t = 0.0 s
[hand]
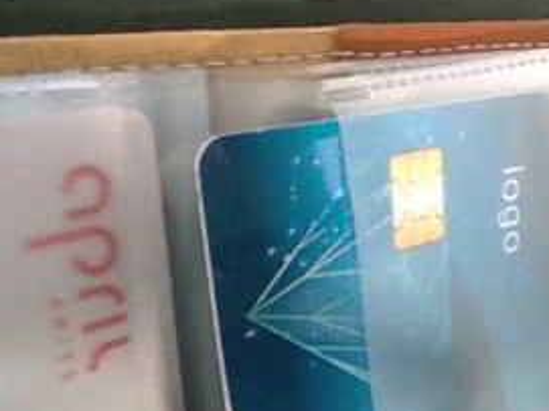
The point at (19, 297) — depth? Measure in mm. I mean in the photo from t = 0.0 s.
The depth at the point at (19, 297) is 75 mm.
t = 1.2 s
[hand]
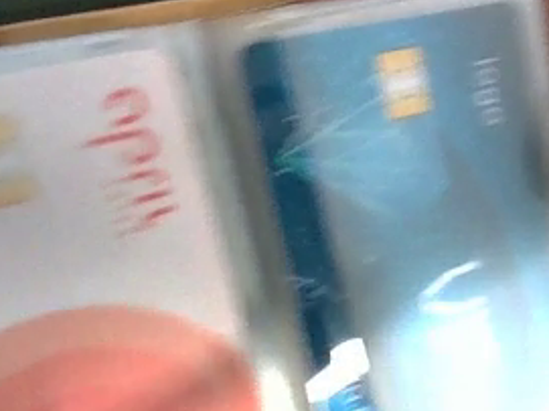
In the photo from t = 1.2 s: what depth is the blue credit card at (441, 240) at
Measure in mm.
The depth at the blue credit card at (441, 240) is 136 mm.
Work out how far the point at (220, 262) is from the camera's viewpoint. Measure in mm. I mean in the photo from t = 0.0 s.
Seen from the camera, the point at (220, 262) lies at a depth of 82 mm.
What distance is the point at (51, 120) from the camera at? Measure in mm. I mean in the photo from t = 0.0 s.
The camera is separated from the point at (51, 120) by 76 mm.
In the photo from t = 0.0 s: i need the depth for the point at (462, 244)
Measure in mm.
Looking through the camera, the point at (462, 244) is about 98 mm away.
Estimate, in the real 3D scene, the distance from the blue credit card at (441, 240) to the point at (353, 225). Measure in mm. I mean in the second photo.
Taking depth into account, the blue credit card at (441, 240) and the point at (353, 225) are 17 mm apart.
